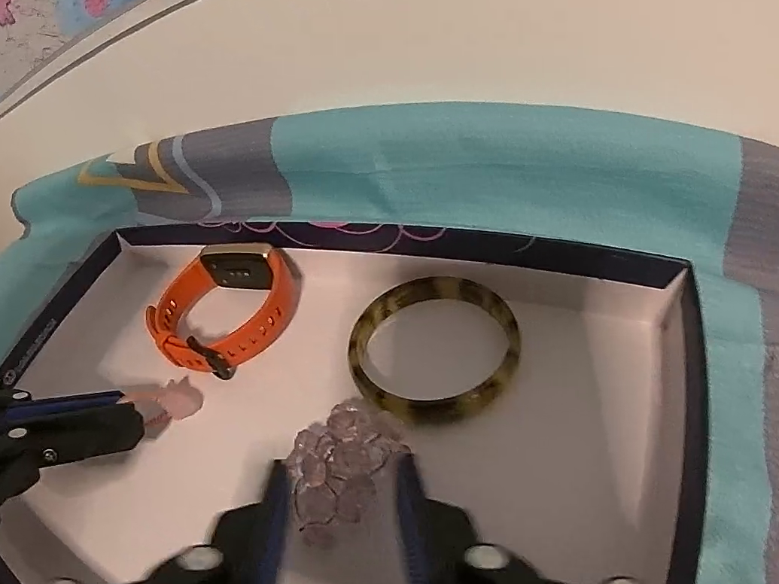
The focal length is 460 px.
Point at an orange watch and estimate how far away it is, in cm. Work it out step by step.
Location: (238, 264)
Opposite edges: (171, 362), (281, 252)
Apparent size = √((281 − 171)² + (362 − 252)²) = 156 px
Physical size ≈ 6.7 cm
Distance = focal length × physical size / apparent size = 460 × 6.7 / 156 = 19.8 cm
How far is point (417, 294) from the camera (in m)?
0.179
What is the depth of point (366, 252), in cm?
18.7
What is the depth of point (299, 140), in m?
0.246
